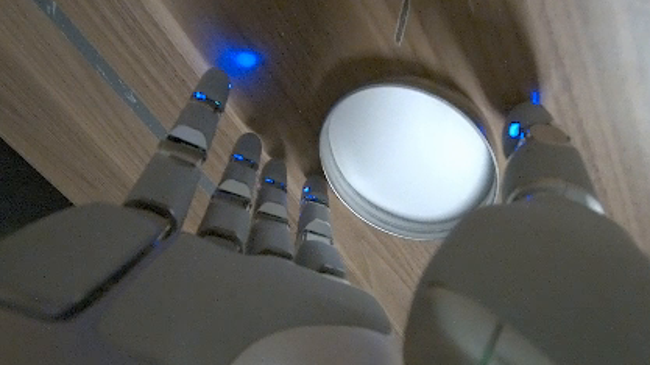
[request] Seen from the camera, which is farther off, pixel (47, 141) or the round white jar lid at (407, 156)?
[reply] pixel (47, 141)
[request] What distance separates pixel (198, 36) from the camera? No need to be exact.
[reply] around 17 cm
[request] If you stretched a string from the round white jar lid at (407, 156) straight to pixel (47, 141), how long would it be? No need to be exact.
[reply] around 35 cm
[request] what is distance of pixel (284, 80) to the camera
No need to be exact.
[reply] around 17 cm
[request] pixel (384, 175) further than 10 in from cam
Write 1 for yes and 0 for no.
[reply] 0
